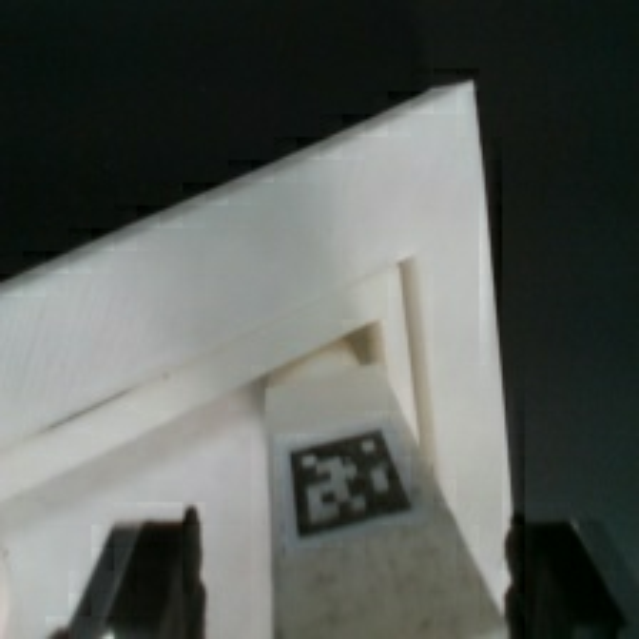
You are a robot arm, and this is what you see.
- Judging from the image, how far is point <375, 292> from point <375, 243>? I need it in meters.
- 0.007 meters
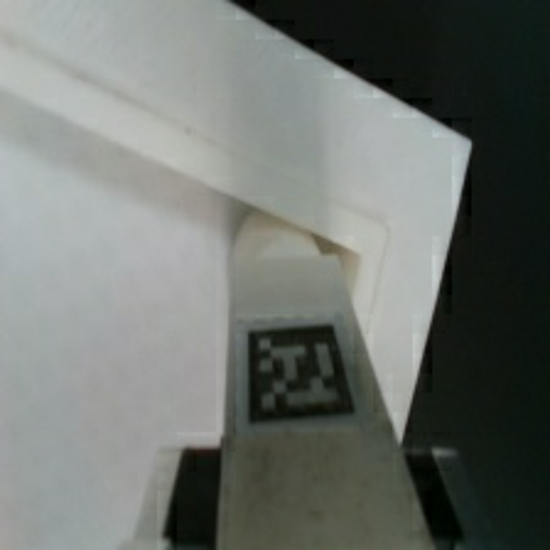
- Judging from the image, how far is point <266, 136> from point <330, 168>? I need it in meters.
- 0.019 meters
